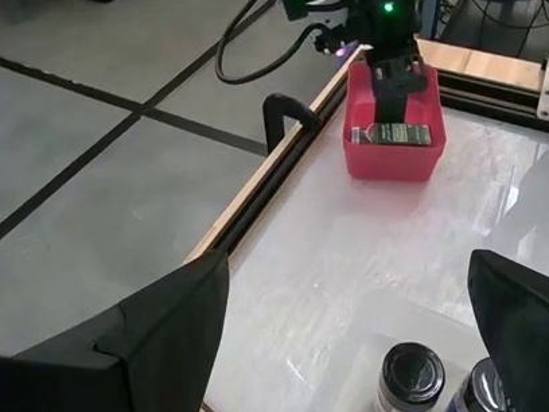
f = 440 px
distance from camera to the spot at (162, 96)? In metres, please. 2.250
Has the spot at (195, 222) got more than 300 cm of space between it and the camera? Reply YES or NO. NO
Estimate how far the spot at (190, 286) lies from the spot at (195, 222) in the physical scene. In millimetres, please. 1629
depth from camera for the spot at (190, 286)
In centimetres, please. 8.5
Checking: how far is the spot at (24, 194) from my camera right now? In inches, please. 74.2
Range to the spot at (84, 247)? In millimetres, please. 1670
